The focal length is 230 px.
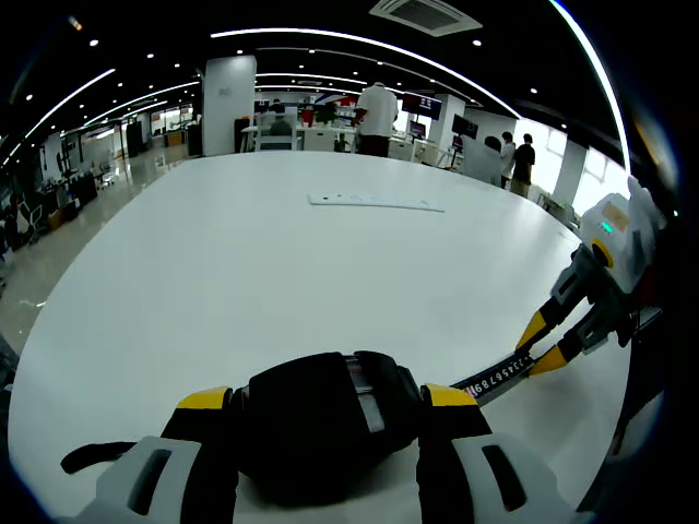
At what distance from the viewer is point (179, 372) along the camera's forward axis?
0.13 metres

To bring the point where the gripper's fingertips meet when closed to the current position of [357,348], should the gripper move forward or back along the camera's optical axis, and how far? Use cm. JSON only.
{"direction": "forward", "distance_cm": 5.8}

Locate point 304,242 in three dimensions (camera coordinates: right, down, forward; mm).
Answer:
(-40, -42, 281)

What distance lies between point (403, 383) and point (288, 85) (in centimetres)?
718.3

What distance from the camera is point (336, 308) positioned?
0.20 m

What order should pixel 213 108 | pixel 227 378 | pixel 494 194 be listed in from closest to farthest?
pixel 227 378 → pixel 494 194 → pixel 213 108

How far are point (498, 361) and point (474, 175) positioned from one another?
1.71 m

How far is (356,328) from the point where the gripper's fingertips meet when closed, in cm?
7.7

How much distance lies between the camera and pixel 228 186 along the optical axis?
0.43 metres

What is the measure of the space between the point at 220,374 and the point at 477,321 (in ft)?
0.79

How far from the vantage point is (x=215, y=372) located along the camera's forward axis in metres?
0.14

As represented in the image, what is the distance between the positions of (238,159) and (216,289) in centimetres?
62.8

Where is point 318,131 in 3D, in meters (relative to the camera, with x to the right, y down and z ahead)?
(-0.254, -1.981, 2.707)

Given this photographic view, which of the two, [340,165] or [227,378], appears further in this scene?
[340,165]

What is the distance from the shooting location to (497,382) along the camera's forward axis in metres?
0.14

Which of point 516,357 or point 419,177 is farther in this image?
point 419,177

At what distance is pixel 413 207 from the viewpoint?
425mm

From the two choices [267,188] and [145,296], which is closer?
[145,296]

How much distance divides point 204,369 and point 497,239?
19.77 inches

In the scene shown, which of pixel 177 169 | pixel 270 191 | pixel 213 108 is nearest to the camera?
pixel 270 191

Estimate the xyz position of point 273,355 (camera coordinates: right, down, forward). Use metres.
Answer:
(-0.047, 0.058, 0.161)

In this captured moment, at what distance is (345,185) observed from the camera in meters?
0.48

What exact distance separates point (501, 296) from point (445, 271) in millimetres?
86

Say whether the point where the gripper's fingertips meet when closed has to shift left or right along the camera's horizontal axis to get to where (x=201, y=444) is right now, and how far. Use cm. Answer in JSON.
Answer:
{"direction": "left", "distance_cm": 4.9}

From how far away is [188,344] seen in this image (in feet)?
0.51

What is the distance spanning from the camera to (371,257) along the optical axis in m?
0.27

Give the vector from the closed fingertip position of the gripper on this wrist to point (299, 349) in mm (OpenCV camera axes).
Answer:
(-32, -3, 52)
